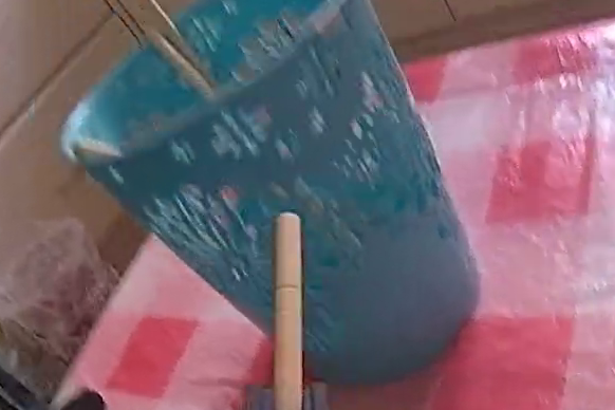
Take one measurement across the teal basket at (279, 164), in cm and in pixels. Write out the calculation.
True size ≈ 10.7 cm
Edge pixels: (151, 234), (423, 123)
Size in pixels = √((423 − 151)² + (234 − 123)²) = 294 px
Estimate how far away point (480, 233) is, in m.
0.31
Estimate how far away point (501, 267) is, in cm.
28.7
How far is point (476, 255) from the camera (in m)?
0.30
